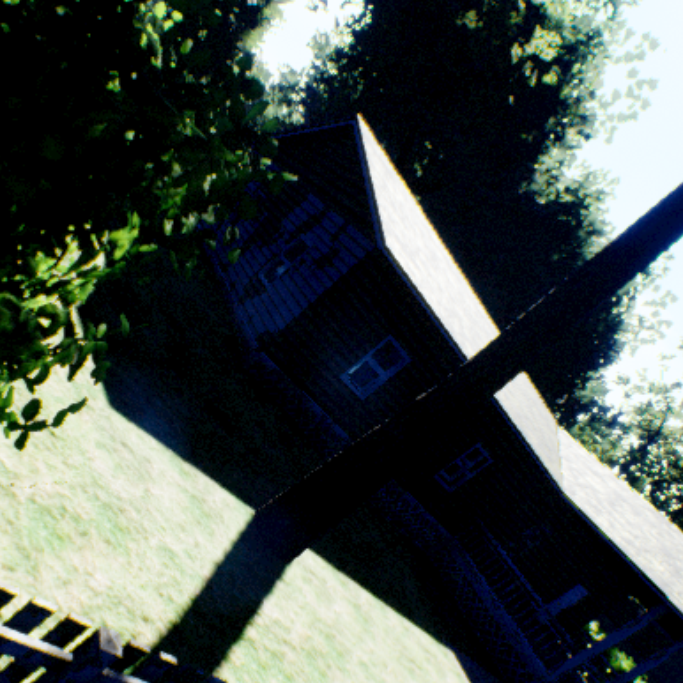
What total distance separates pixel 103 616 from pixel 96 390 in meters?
3.49

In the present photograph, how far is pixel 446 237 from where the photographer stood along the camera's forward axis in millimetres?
51580

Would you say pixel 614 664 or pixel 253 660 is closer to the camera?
pixel 253 660

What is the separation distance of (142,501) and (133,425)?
4.84 feet

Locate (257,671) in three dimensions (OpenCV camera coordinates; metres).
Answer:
(-0.88, 3.47, 5.50)

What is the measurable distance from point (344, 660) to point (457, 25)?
38921 millimetres

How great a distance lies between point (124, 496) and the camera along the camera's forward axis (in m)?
5.75

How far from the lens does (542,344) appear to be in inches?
323

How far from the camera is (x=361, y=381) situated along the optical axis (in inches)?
1030

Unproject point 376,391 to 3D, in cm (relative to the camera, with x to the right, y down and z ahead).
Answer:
(79, 137, 1468)

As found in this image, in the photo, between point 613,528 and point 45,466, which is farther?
point 613,528

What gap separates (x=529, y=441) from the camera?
1583 cm

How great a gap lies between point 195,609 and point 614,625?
49169 mm

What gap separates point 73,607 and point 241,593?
2751 millimetres

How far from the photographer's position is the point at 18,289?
6.42 ft

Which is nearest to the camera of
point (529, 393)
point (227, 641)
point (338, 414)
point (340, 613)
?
point (227, 641)

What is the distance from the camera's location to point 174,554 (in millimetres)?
5759

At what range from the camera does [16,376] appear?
68.3 inches

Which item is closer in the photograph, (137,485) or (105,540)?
(105,540)

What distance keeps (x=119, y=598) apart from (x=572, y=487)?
16.2 meters

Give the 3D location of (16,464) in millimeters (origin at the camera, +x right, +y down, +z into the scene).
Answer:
(-2921, 1106, 4623)

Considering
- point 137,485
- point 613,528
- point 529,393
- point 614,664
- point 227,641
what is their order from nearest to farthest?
point 227,641 → point 137,485 → point 613,528 → point 529,393 → point 614,664

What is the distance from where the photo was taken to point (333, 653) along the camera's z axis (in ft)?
24.1
